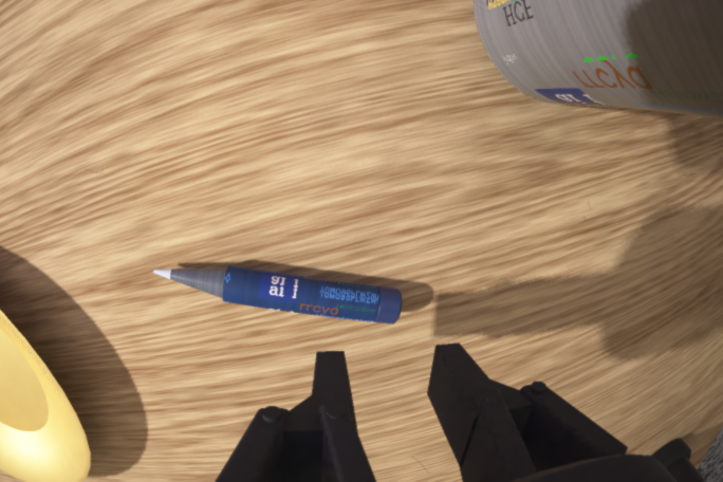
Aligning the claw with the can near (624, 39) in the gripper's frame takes 4.0 cm right and 10.0 cm up.
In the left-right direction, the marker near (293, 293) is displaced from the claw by 3.1 cm left.
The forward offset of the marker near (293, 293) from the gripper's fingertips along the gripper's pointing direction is 2.5 cm.
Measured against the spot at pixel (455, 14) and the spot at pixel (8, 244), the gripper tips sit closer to the spot at pixel (455, 14).
